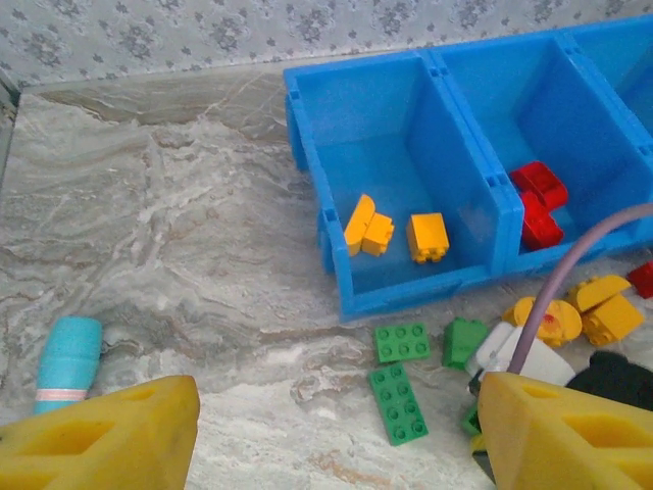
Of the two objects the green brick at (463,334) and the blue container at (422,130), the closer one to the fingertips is the green brick.
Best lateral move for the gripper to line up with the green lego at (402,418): right.
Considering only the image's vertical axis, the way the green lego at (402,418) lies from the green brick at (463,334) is down.
